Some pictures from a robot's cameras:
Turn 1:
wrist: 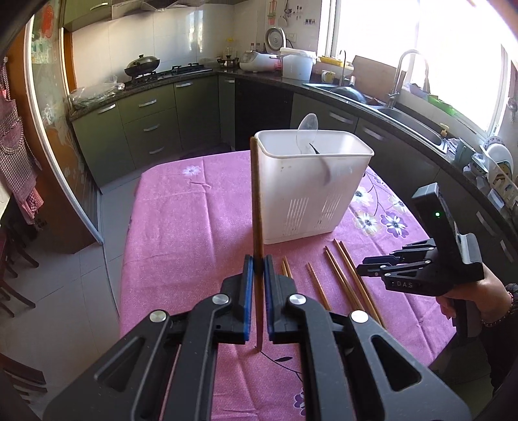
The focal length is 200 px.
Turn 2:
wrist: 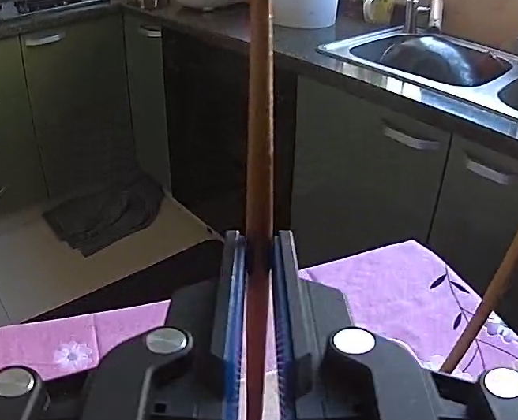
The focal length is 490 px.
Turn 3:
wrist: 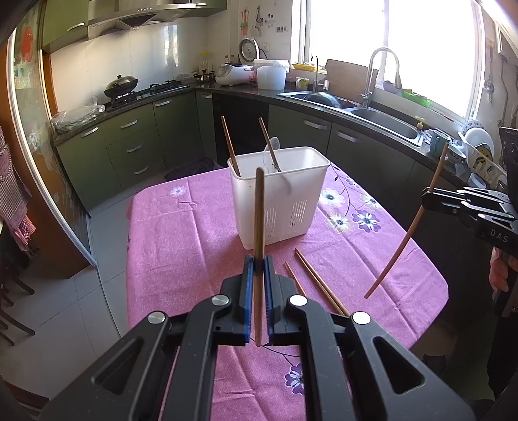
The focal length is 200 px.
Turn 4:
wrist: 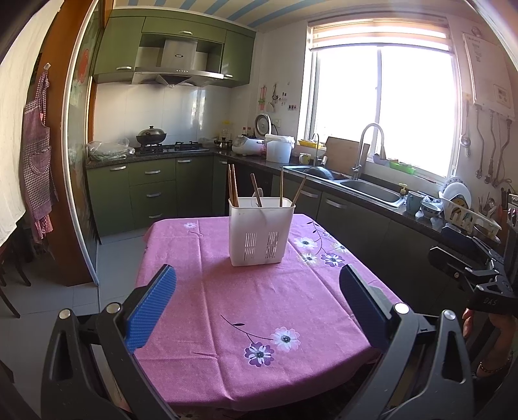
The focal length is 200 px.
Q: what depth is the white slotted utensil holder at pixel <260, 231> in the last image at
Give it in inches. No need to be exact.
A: Approx. 17 in.
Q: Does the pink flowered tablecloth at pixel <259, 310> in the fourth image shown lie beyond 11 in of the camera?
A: Yep.
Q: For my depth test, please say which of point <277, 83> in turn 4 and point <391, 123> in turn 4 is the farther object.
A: Point <277, 83> in turn 4.
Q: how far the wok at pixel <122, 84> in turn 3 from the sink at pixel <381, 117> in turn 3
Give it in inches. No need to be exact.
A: Approx. 75 in.
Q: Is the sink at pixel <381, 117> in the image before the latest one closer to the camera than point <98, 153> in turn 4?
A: Yep.
